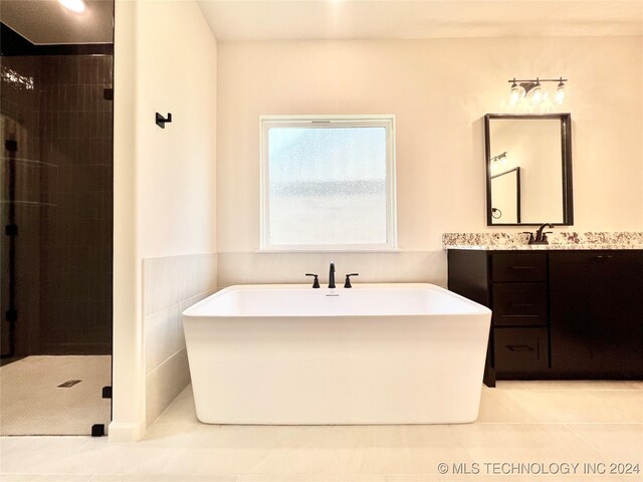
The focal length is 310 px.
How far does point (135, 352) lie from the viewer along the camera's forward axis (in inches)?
57.2

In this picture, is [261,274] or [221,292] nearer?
[221,292]

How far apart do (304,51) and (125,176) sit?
6.04 ft

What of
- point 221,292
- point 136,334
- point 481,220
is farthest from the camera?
point 481,220

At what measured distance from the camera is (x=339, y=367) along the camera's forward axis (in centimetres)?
149

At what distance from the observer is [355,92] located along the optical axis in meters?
2.57

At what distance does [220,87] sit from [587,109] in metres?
2.96

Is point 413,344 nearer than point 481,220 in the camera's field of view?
Yes

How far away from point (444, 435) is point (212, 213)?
2092mm

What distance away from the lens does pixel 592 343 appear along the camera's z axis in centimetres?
197

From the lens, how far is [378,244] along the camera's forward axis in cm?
261

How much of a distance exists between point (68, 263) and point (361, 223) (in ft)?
7.65

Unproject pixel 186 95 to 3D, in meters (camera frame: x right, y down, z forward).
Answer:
(-0.88, -0.94, 2.03)

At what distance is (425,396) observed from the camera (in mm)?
1512

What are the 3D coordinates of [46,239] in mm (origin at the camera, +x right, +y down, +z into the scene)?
(-2094, -11, 2393)

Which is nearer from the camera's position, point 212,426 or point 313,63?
point 212,426

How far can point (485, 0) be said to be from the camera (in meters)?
2.15

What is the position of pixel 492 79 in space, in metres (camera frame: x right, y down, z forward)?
(1.38, -1.30, 2.53)

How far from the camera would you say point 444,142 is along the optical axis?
254 cm

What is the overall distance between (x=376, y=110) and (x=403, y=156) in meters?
0.43

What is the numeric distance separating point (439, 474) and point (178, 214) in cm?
183

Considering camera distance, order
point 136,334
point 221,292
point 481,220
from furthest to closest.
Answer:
point 481,220
point 221,292
point 136,334

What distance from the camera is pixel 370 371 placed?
58.5 inches
